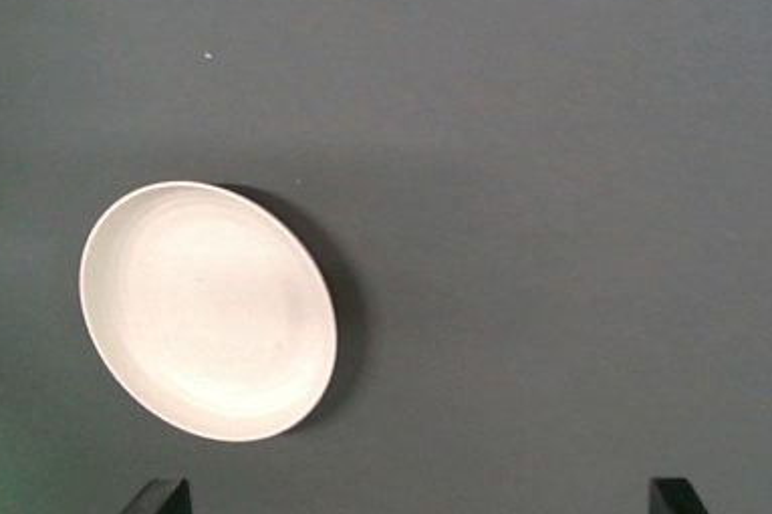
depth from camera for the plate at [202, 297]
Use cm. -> 56.4 cm
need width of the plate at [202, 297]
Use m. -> 0.198 m
